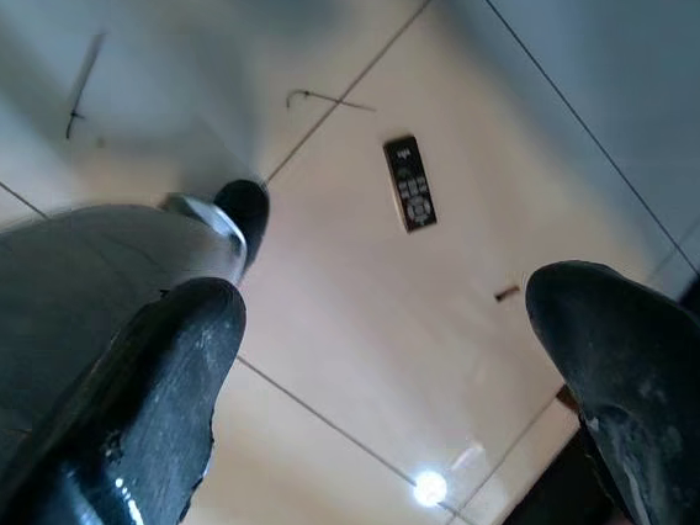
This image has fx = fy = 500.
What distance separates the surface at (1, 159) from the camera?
About 544 millimeters

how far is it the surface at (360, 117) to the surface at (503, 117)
About 225 millimeters

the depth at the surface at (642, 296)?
About 76 millimeters

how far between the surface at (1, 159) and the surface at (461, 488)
About 785 millimeters

